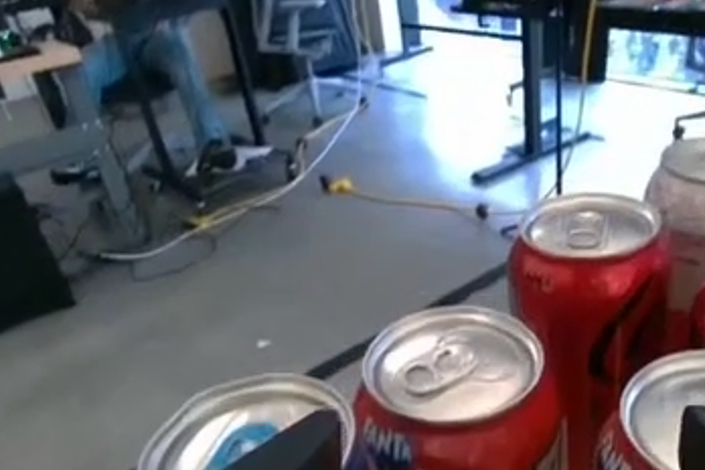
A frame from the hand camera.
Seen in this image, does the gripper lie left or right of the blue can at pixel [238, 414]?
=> right
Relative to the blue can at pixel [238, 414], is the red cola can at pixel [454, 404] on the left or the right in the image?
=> right
